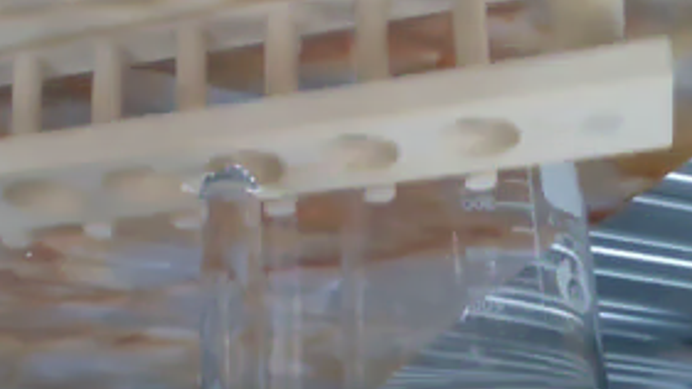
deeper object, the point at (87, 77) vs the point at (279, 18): The point at (87, 77)
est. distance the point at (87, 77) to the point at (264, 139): 15 centimeters
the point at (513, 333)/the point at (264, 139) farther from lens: The point at (513, 333)
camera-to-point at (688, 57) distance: 40 centimeters
